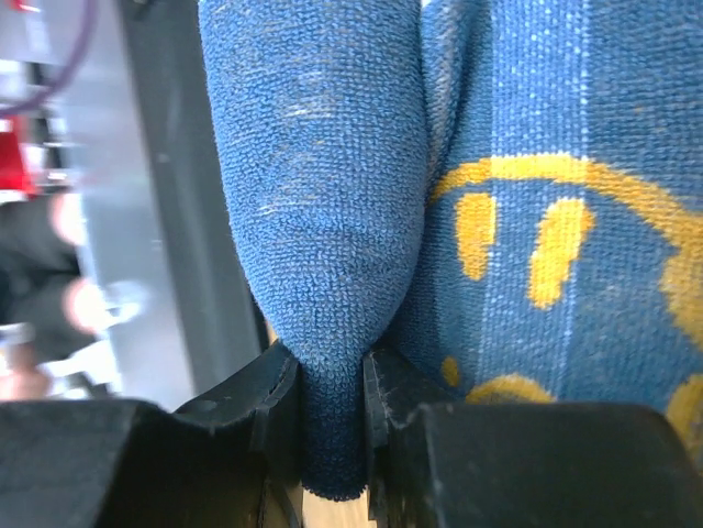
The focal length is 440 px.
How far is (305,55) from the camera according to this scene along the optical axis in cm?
10.0

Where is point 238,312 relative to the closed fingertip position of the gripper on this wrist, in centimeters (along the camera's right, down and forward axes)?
(-6.2, 0.7, 10.4)

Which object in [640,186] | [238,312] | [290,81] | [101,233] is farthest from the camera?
[101,233]

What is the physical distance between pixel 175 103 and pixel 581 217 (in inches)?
9.84

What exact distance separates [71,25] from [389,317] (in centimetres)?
50.5

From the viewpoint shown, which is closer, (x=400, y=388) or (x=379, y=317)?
(x=400, y=388)

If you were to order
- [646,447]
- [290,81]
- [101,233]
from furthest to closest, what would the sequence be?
1. [101,233]
2. [290,81]
3. [646,447]

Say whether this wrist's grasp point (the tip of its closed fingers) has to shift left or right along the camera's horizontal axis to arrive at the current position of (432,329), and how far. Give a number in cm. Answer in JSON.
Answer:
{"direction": "right", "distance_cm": 2.6}

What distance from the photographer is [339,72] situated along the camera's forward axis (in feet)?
0.324

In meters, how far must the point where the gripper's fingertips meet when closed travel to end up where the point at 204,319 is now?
0.177

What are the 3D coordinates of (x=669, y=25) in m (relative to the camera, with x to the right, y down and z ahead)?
(0.056, -0.042, 0.076)

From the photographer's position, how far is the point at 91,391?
0.836 m

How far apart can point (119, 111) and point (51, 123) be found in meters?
0.414

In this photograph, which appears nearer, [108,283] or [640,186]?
[640,186]

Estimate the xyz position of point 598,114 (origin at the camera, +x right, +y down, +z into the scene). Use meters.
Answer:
(0.046, -0.029, 0.082)

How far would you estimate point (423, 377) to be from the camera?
0.295 ft

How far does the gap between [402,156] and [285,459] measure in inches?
2.75

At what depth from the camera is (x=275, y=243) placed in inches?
4.24

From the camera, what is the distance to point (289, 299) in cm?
10.6

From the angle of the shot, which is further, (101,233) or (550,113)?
(101,233)

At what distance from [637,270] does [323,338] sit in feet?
0.223

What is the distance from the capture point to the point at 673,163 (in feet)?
0.254

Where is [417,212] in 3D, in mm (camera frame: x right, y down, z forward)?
(16, -14, 109)

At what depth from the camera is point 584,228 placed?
87 mm

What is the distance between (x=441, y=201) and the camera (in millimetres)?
109

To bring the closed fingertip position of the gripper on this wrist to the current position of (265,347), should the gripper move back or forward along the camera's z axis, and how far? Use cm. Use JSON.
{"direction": "forward", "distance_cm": 8.8}

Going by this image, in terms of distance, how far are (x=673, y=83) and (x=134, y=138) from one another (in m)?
0.357
